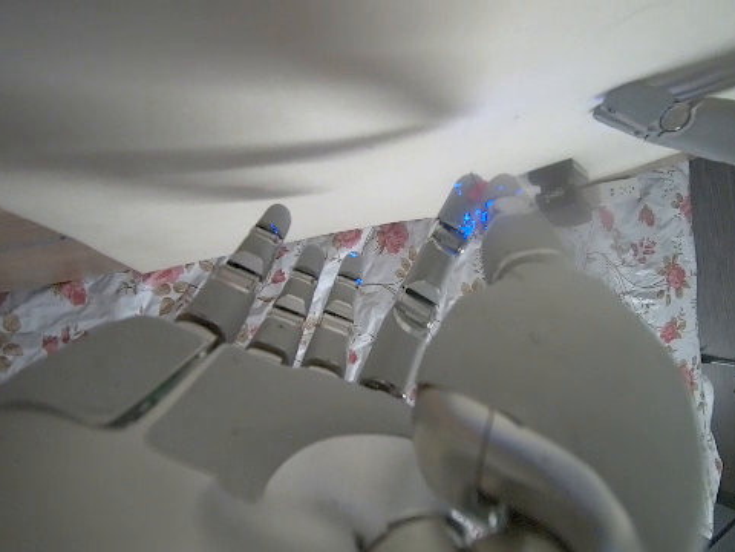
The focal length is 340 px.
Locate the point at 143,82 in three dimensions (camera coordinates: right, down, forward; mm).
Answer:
(-56, -45, 88)

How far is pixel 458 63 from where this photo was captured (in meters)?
0.110

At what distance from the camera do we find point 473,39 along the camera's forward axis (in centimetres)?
10.0

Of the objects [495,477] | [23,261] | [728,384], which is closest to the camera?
[495,477]

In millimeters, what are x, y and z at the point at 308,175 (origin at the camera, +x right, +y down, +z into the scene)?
(-32, -50, 188)

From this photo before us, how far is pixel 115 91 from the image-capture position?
0.292 ft

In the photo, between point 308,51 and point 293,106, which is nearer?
point 308,51

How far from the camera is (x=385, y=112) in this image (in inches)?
5.25

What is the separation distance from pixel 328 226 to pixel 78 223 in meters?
0.224

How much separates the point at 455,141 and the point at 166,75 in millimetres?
140

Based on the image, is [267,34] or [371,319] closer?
[267,34]

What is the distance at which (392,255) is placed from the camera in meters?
0.634

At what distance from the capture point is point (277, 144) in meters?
0.142

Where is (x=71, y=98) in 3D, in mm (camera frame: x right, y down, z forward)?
(-74, -41, 88)

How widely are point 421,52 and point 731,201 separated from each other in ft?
7.955

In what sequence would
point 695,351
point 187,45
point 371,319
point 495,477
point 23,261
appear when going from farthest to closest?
point 695,351
point 371,319
point 23,261
point 187,45
point 495,477

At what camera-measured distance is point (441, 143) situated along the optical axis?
0.184 m

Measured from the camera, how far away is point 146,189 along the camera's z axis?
15.6 cm

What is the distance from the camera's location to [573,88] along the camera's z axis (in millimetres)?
149

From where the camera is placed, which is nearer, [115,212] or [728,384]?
[115,212]

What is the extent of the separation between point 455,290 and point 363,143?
0.538 m

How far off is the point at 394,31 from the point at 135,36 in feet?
0.193

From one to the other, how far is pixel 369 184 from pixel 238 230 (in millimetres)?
120
